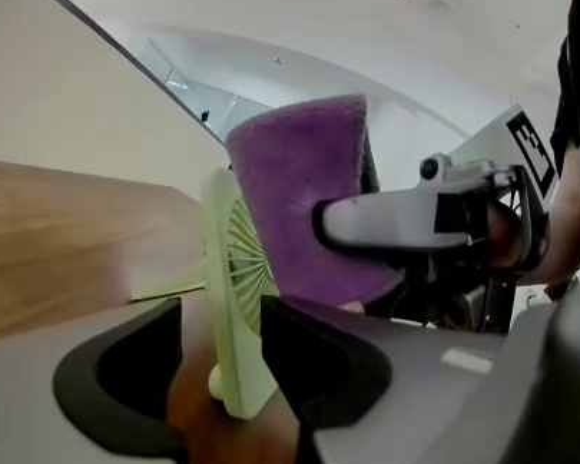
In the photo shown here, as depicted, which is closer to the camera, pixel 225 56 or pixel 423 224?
pixel 423 224

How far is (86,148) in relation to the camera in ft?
0.890

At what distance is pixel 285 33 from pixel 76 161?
2.235 m

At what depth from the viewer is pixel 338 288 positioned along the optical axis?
11.7 cm

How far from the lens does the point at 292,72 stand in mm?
3163

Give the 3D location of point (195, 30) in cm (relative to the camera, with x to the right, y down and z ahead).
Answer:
(-91.2, -222.2, 159.4)

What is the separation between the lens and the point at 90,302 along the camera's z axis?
0.388 ft

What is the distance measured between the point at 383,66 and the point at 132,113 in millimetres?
2155

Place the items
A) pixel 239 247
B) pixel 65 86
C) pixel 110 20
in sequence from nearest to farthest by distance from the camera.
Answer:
1. pixel 239 247
2. pixel 65 86
3. pixel 110 20

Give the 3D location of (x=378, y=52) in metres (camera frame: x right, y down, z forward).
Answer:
(0.935, -1.587, 1.616)

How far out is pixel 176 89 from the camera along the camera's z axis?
336.0 centimetres

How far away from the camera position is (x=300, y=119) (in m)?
0.092

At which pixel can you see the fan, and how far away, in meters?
(238, 290), 0.119 meters

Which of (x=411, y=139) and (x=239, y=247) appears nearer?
(x=239, y=247)

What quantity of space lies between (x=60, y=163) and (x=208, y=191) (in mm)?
379

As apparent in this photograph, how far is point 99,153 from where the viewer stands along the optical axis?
0.310 m

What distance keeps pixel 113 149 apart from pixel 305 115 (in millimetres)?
476

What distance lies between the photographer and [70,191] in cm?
21.3
